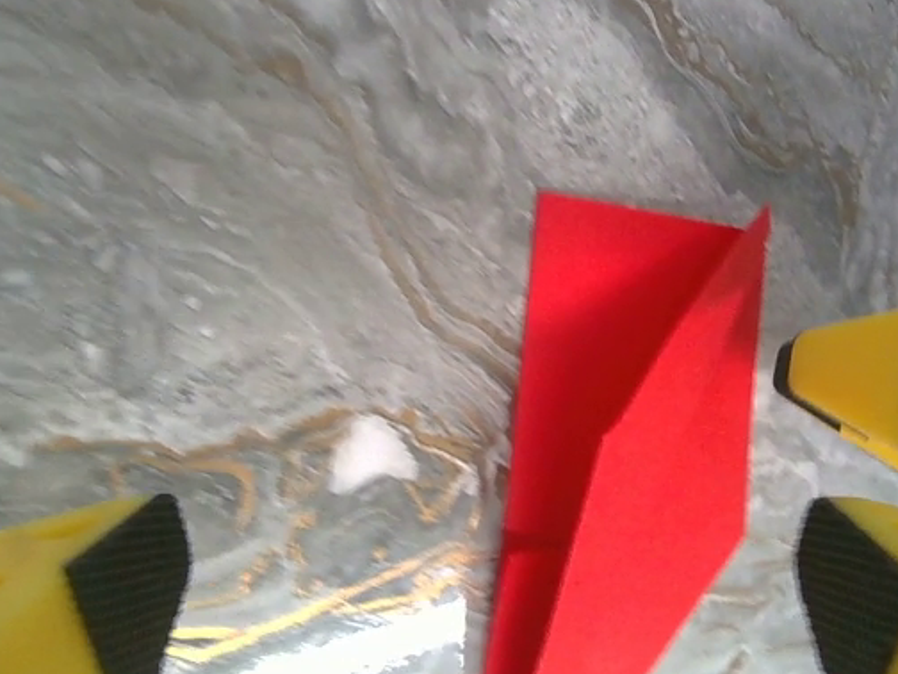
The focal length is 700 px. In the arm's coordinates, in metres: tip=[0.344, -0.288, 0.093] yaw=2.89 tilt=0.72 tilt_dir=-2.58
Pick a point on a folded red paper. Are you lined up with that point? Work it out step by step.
Folded red paper: at (633, 432)
Going straight down, the gripper lands at: (316, 443)
Error right in the picture ≈ 0.076 m
Error up in the picture ≈ -0.001 m
Picture right, in the arm's axes = (cos(yaw), sin(yaw)) = (cos(2.89), sin(2.89)) = (-0.969, 0.249)
Picture up, in the arm's axes = (-sin(yaw), cos(yaw)) = (-0.249, -0.969)
Move = error right · picture right + error up · picture up = 0.076 · (-0.969, 0.249) + (-0.001) · (-0.249, -0.969) = (-0.073, 0.020) m
Target = tip + move = (0.344, -0.288) + (-0.073, 0.020) = (0.271, -0.268) m
Distance to move = √((-0.073)² + 0.020²) = 0.076 m
Lined up (within 0.02 m)? 0.076 ≥ 0.02, so no
